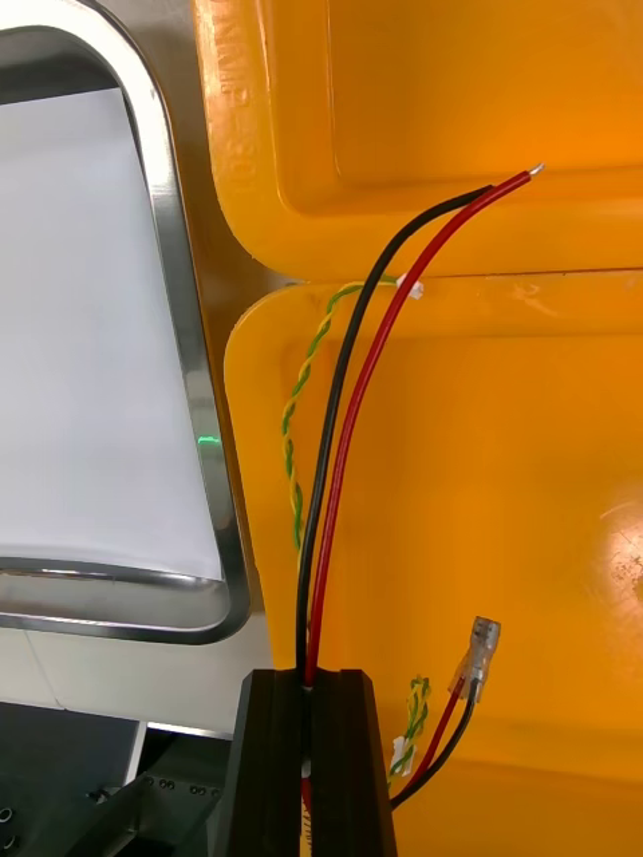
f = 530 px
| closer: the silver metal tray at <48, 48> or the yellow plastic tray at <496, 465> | The silver metal tray |
